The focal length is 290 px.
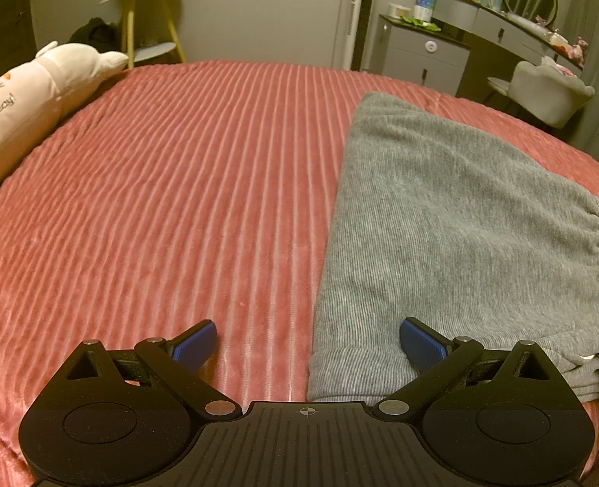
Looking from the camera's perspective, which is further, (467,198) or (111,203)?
(111,203)

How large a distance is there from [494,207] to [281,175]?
0.183 meters

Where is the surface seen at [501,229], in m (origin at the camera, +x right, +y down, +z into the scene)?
(0.132, -0.011, 0.162)

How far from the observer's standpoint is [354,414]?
0.060 m

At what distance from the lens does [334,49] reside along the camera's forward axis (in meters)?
1.488

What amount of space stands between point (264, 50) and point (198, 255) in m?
1.789

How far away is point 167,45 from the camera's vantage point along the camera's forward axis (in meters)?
1.371

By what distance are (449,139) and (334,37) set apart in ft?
5.557

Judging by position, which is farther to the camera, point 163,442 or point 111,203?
point 111,203

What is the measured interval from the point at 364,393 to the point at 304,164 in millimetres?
223

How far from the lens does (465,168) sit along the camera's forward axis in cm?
17.9

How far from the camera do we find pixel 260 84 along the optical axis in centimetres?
40.1

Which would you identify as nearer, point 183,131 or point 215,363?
point 215,363

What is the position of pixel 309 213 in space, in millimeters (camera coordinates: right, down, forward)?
(8, -24, 240)

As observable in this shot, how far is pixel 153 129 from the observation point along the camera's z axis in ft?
1.028

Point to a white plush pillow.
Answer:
(34,90)

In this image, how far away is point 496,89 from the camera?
1125mm

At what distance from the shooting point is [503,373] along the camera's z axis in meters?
0.066

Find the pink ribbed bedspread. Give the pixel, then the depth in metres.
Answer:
(168, 196), 0.242 metres
